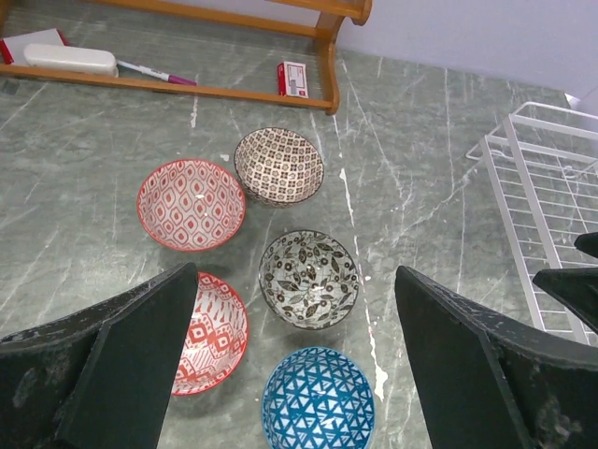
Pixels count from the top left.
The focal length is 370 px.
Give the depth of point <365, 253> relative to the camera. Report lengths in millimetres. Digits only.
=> 512
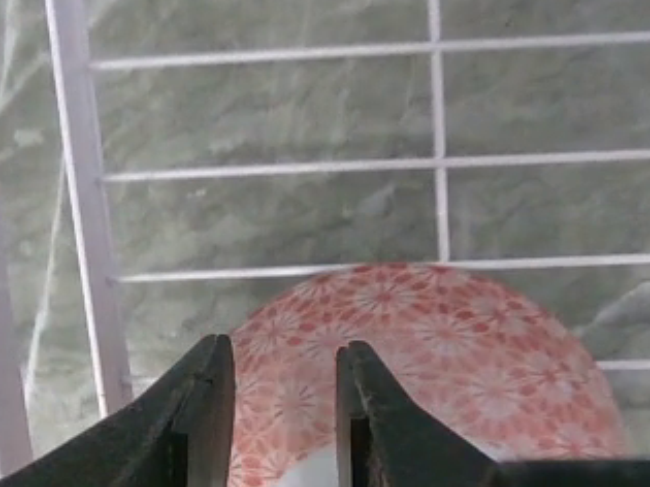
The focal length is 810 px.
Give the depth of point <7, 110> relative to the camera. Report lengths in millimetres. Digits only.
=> 241
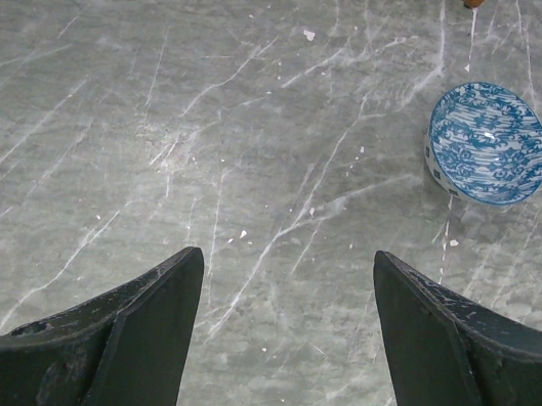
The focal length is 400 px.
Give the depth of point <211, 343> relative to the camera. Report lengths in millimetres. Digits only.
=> 338
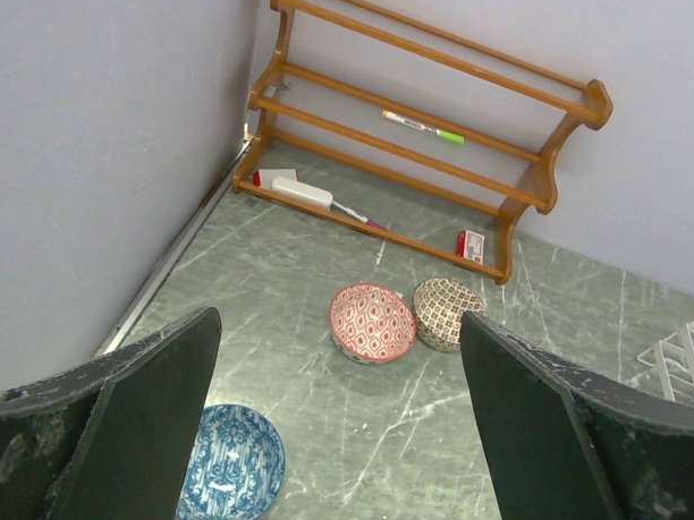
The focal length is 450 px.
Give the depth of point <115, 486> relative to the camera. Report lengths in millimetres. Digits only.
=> 85
